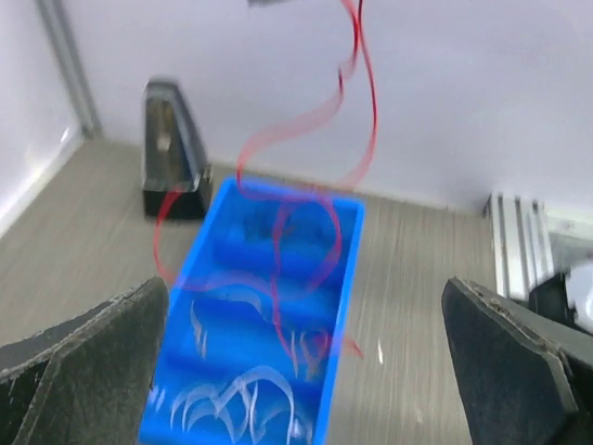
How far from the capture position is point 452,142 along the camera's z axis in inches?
28.84

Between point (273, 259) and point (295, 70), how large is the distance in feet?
0.957

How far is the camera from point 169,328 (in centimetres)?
53.0

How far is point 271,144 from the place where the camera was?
0.818m

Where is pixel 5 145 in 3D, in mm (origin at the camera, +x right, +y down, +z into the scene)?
(-423, -111, 703)

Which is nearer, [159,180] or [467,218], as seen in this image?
[159,180]

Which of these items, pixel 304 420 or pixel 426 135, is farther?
pixel 426 135

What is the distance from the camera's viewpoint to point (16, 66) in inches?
27.28

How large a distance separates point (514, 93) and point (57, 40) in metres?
0.692

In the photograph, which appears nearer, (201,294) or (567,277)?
(567,277)

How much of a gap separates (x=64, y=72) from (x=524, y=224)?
2.593 ft

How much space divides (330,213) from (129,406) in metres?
0.551

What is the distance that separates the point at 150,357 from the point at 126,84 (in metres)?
0.761

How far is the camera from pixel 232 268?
0.656 m

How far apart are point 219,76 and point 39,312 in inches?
16.70

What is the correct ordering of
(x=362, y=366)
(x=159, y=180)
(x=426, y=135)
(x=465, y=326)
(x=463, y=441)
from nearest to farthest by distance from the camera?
(x=465, y=326) → (x=463, y=441) → (x=362, y=366) → (x=159, y=180) → (x=426, y=135)

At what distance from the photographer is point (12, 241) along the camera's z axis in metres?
0.679

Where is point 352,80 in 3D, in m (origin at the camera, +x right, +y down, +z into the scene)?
(0.085, -0.210, 0.697)

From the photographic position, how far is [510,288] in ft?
2.169

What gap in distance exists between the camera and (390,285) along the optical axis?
0.656 metres

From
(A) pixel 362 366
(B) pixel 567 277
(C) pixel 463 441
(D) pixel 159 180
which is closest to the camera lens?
(B) pixel 567 277

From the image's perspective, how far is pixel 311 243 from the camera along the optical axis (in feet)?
2.276

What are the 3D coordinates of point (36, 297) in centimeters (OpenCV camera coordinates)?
(-33.5, 9.8, 61.8)
